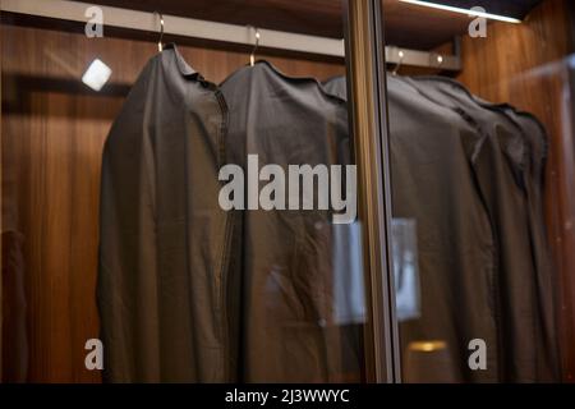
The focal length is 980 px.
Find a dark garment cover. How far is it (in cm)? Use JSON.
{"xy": [164, 231], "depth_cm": 223.2}
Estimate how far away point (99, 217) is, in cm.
226.2
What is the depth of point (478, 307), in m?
2.383
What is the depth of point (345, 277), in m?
2.232
